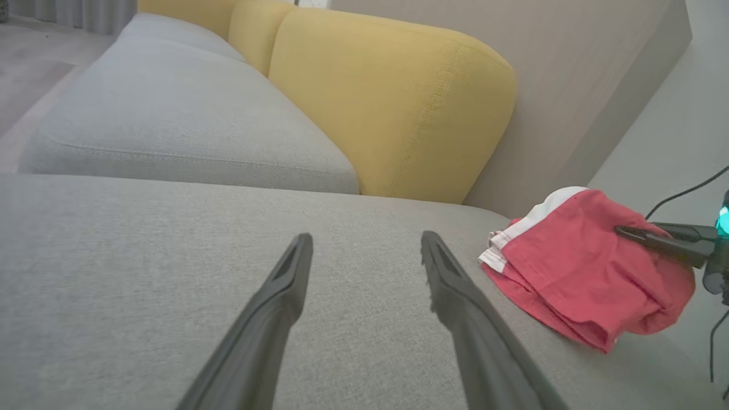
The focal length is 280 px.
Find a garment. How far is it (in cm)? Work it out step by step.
Pixel: (576, 274)
Opposite edges: (551, 328), (628, 207)
Span in pixels = sqrt((628 - 551)^2 + (328 - 207)^2) = 143 px
Physical span: about 16.0 cm
Depth = focal length * physical span / span in pixels = 280 * 16.0 / 143 = 31.3 cm
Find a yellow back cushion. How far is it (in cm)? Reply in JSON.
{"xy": [393, 97], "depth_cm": 62.2}
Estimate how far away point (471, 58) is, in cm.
55.1
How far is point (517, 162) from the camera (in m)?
0.719
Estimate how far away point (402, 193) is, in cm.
65.9
